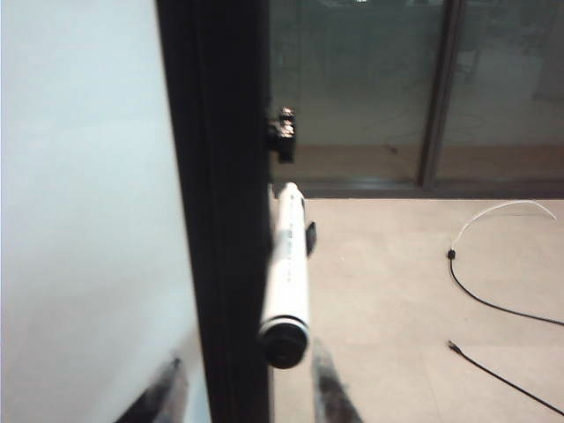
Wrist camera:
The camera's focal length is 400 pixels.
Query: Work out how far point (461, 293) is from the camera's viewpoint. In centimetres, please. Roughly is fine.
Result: About 139 cm
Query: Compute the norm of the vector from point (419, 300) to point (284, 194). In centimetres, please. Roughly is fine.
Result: About 127 cm
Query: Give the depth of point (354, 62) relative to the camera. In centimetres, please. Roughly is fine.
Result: About 168 cm
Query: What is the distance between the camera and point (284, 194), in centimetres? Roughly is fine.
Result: About 21 cm
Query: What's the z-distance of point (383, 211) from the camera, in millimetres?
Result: About 1885 mm
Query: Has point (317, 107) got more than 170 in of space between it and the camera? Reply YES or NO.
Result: NO
